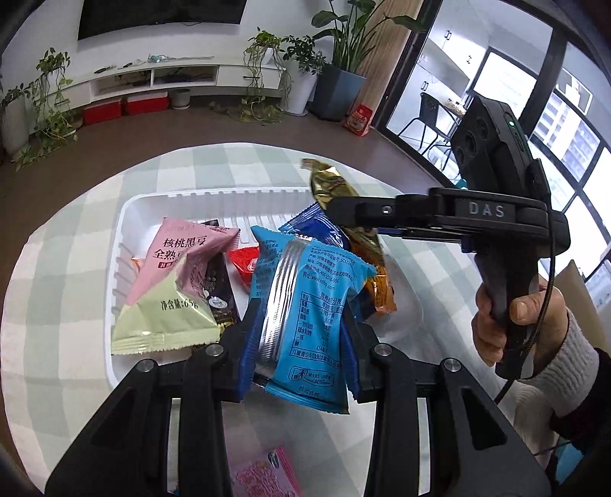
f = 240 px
Measured from the camera, is the red packet @ (244, 263) farther than the light blue snack packet @ (305, 306)? (yes/no) yes
How much is the distance from the white tray @ (122, 226) to the dark brown packet @ (219, 290) (cm)? That's roughly 11.6 centimeters.
What's farther from the viewpoint: the gold packet @ (328, 183) or point (366, 340)? It's the gold packet @ (328, 183).
I wonder if point (396, 77) is further away from the camera than the dark brown packet @ (219, 290). (yes/no) yes
Range to the white tray @ (122, 226) (cm)? Depth: 17.8 centimeters.
Please identify which of point (476, 211) and point (240, 96) is nearest the camera. It looks like point (476, 211) is nearer.
Please compute the straight-line distance between the red packet @ (244, 263) and the light blue snack packet @ (305, 306). Use cm. approx 10.4 centimeters
I'd like the distance from the camera to point (441, 374). Use cm. The camera is 5.8 centimeters from point (441, 374).
